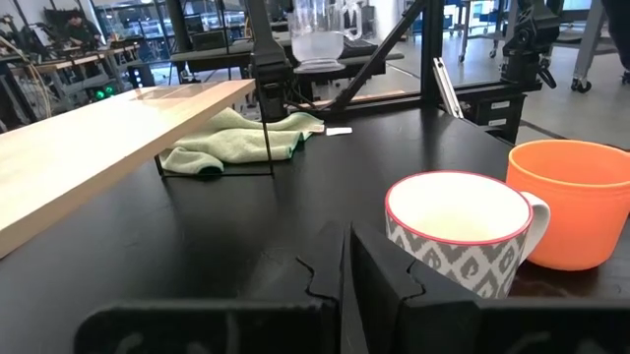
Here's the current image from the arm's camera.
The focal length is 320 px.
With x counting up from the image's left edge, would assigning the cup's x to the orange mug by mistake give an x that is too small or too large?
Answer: too small
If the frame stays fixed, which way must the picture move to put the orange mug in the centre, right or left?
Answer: left
